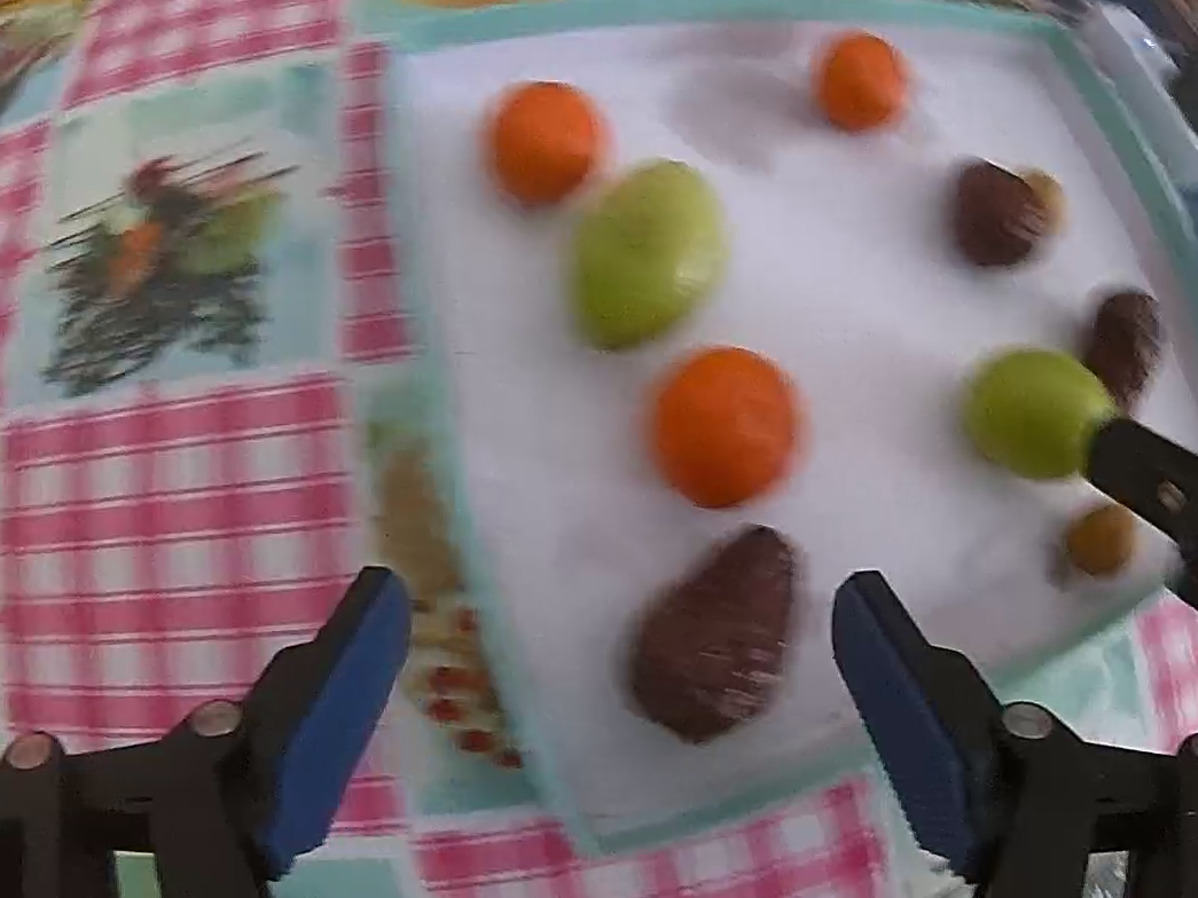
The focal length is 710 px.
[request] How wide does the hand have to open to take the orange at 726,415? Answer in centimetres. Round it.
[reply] 4 centimetres
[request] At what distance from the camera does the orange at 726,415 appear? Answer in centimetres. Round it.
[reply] 16 centimetres
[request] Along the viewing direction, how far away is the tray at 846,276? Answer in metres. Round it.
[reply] 0.21 metres
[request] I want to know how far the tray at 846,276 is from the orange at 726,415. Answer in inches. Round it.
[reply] 3 inches
